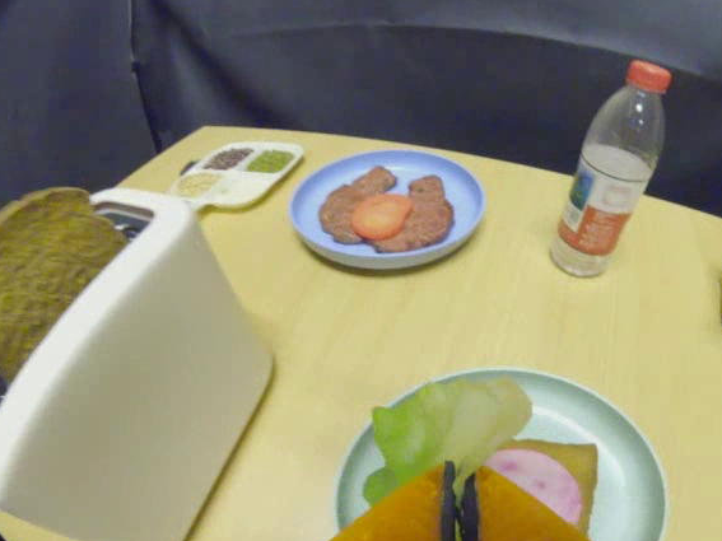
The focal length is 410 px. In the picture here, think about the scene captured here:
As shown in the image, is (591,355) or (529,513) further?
(591,355)

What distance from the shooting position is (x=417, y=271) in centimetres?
38.2

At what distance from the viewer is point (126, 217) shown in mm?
211

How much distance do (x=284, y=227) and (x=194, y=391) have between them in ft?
0.892

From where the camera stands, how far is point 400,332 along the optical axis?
326mm

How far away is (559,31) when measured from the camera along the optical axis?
45.8 cm

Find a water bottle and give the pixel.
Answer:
[609,175]

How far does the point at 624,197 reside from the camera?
11.10 inches

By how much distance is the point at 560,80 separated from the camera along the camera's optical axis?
512 mm

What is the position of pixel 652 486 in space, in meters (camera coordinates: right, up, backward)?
(0.172, -0.158, -0.172)

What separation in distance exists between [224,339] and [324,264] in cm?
17.8

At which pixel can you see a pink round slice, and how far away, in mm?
(540, 479), 190 mm

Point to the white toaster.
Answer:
(125, 410)

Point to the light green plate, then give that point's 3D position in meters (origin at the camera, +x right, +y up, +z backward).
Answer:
(628, 461), at (0.165, -0.145, -0.196)

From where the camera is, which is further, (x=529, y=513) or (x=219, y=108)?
(x=219, y=108)

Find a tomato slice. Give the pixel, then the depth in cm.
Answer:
(387,206), 41.1 cm

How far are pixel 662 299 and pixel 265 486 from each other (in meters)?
0.396

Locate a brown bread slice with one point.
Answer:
(29, 270)

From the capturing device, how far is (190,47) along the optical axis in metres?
0.670

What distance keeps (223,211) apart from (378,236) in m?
0.217

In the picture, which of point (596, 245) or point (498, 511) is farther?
point (596, 245)

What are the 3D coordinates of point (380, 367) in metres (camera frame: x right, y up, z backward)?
(0.012, -0.083, -0.301)

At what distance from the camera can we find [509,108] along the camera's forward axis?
0.582m
